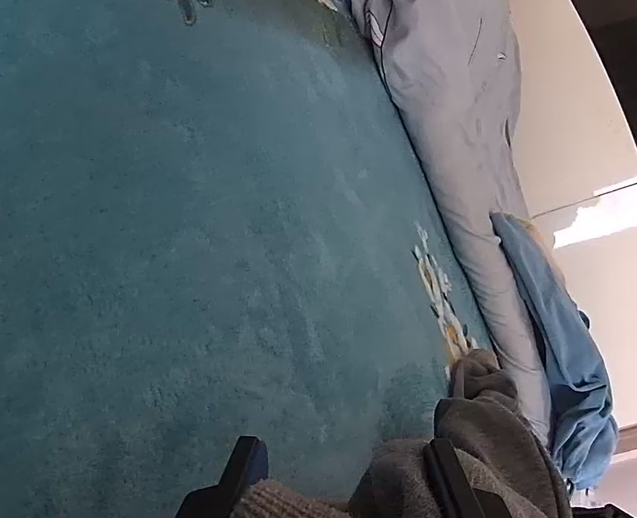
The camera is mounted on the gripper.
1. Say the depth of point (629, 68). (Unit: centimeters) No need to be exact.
It's 147 cm away.
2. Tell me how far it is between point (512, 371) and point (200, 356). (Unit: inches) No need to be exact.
Close to 20 in.
